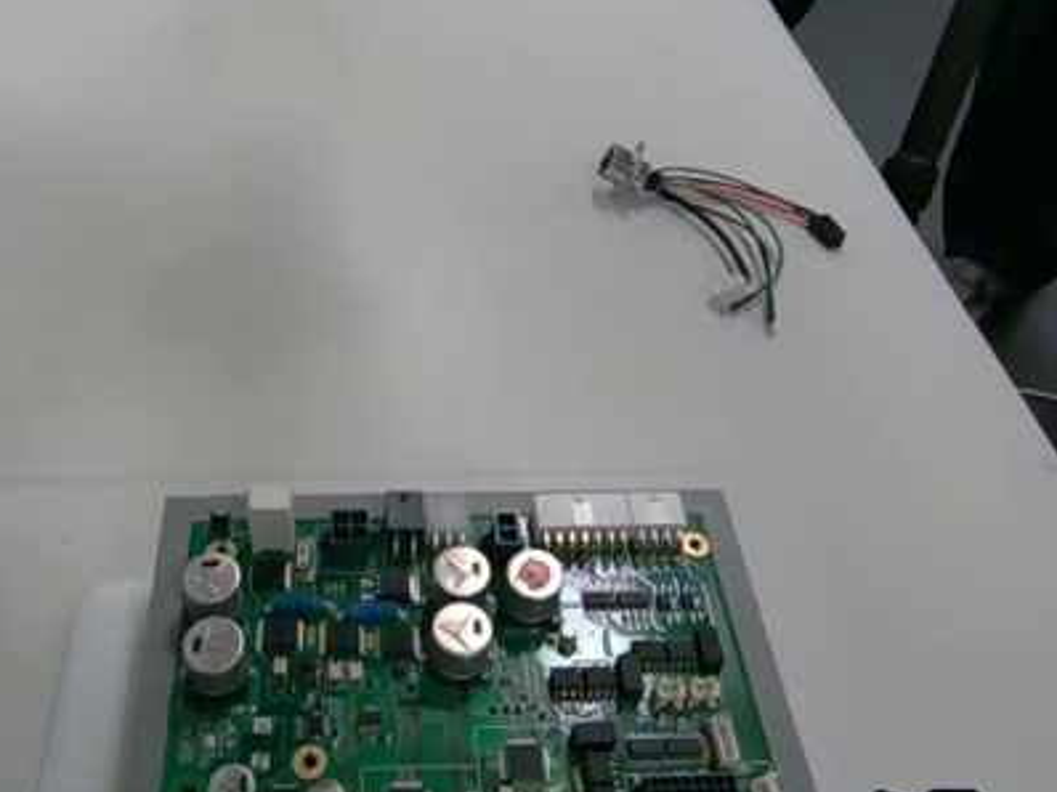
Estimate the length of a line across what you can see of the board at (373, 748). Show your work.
True span ≈ 17.1 cm
Edge pixels: (163, 757), (763, 732)
Span in the image = √((763 − 163)² + (757 − 732)²) = 601 px
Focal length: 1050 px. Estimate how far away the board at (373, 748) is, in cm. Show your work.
Depth = focal length × true span ÷ span in the image = 1050 × 17.1 ÷ 601 = 29.9 cm
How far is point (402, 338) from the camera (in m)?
0.620
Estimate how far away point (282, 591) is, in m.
0.329
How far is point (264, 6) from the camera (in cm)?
93.5
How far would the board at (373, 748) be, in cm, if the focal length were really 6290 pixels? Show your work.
Depth = focal length × true span ÷ span in the image = 6290 × 17.1 ÷ 601 = 179.0 cm
